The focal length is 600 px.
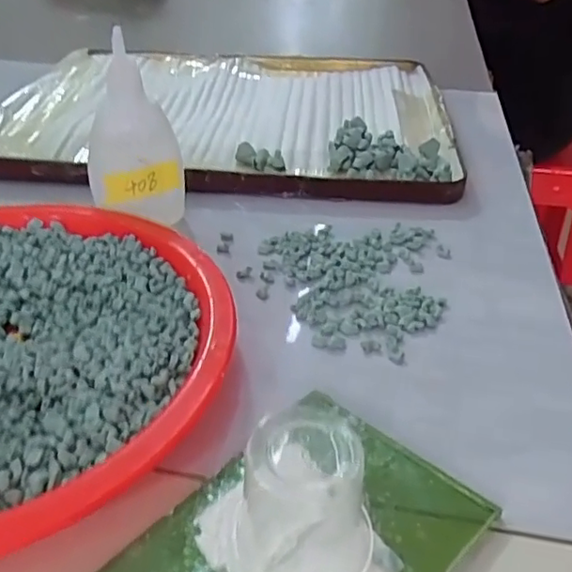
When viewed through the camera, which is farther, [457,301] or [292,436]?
[457,301]

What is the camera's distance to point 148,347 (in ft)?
0.685

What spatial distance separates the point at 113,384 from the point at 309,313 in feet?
0.291

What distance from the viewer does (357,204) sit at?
0.331 meters

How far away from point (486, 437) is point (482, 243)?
12.5 cm

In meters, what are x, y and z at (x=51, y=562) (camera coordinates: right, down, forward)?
(-0.062, 0.073, 0.158)

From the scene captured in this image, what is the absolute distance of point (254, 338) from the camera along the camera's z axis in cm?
24.0

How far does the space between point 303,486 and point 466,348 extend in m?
0.096

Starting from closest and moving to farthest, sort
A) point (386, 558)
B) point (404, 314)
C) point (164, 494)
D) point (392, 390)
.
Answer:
1. point (386, 558)
2. point (164, 494)
3. point (392, 390)
4. point (404, 314)

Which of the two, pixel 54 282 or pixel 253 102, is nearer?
pixel 54 282

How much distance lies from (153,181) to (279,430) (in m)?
0.152

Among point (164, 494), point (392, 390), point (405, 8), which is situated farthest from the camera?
point (405, 8)

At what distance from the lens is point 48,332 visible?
0.233 meters

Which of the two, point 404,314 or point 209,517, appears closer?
point 209,517

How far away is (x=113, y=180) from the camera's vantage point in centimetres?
28.7

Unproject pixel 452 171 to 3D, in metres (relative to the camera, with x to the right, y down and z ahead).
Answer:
(0.092, -0.063, 0.336)

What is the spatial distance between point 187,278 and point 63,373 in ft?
0.216

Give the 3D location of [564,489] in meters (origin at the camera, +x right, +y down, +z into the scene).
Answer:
(0.085, 0.062, 0.186)

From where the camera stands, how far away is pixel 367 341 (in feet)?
0.777

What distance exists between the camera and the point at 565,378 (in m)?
0.225

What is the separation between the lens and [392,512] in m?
0.172

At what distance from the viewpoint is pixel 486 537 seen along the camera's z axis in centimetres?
17.1

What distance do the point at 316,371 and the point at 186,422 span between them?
0.061 metres
